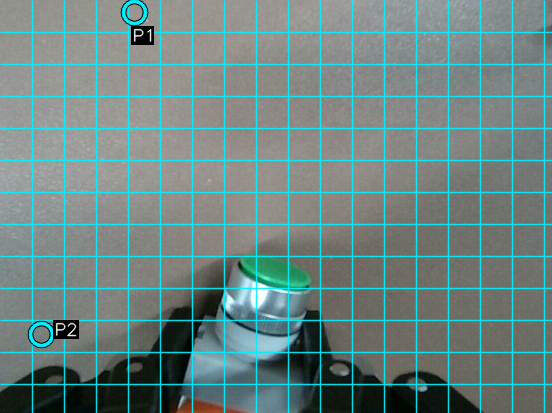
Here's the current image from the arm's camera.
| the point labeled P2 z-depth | 15.6 cm |
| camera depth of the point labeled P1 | 14.0 cm |
